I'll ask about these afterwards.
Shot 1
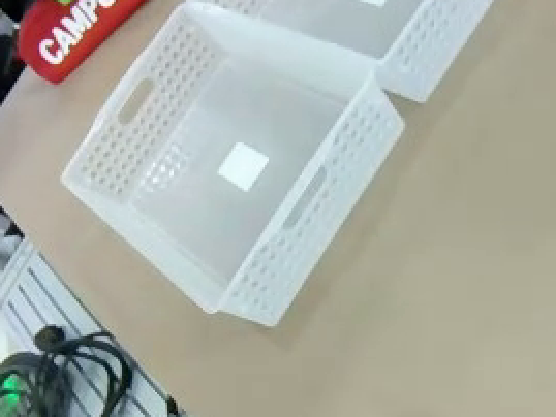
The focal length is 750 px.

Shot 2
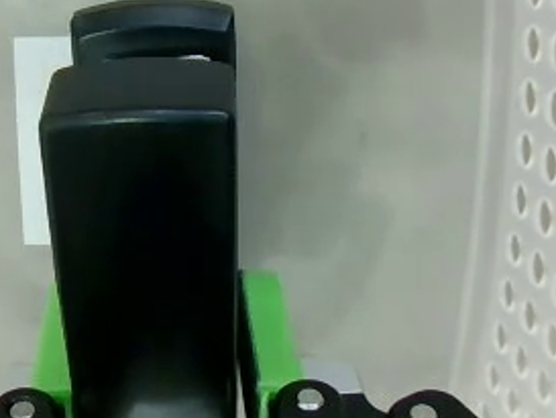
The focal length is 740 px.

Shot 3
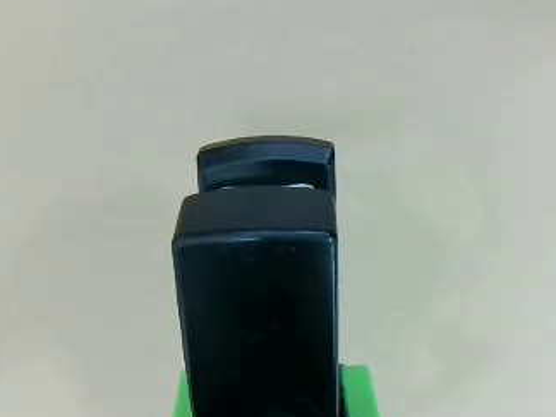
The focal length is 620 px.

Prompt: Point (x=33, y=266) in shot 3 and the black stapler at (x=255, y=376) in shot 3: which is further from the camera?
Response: Point (x=33, y=266) in shot 3

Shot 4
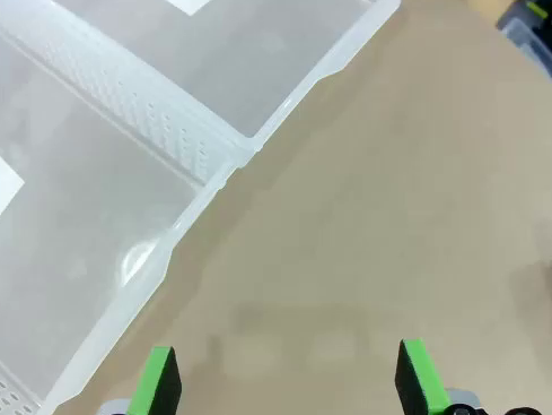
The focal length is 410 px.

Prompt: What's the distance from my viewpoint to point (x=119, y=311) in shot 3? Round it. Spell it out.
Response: Thirty-nine centimetres

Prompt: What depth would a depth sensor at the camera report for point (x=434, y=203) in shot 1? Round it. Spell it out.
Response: Fifty-four centimetres

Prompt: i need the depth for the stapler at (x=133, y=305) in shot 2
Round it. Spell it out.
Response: Ten centimetres

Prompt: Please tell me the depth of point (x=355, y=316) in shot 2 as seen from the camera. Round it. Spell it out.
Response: Nineteen centimetres

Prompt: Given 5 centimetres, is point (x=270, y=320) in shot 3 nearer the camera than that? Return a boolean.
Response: False

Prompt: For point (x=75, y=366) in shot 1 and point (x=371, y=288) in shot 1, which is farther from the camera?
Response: Point (x=75, y=366) in shot 1

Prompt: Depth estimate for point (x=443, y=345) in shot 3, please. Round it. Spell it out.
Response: Forty-one centimetres

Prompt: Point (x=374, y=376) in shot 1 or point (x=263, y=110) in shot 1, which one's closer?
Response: Point (x=374, y=376) in shot 1

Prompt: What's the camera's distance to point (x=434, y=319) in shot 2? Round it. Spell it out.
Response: Nineteen centimetres

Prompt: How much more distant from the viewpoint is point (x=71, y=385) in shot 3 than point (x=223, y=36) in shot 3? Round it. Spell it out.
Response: Seven centimetres

